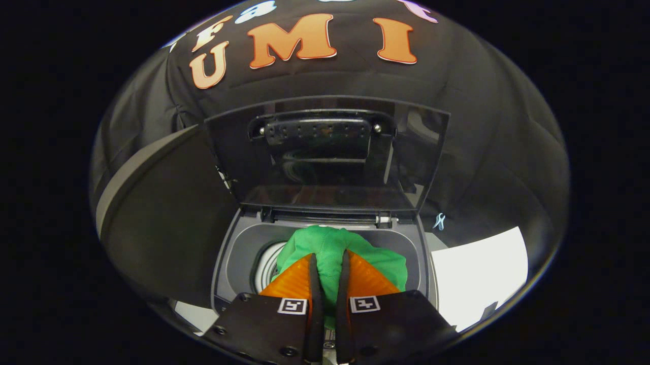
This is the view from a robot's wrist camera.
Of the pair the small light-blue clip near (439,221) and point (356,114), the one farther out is the small light-blue clip near (439,221).
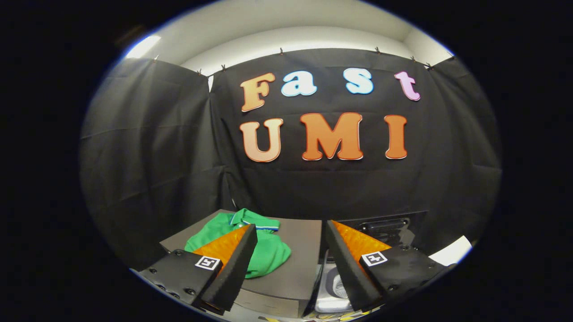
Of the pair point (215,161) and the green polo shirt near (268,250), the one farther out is point (215,161).
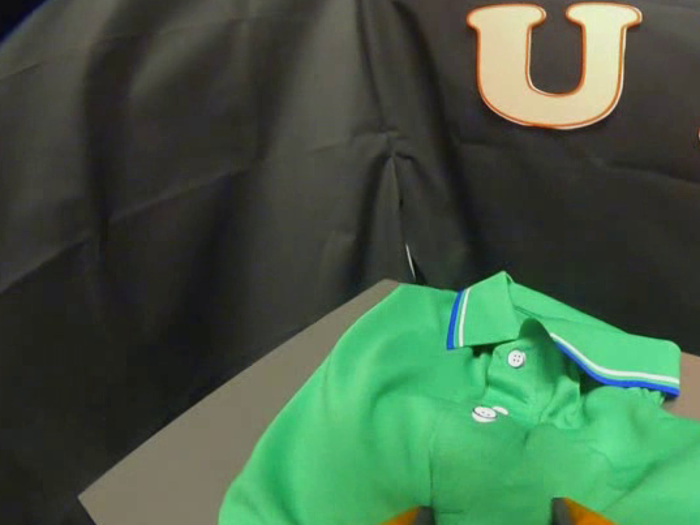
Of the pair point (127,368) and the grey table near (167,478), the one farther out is point (127,368).
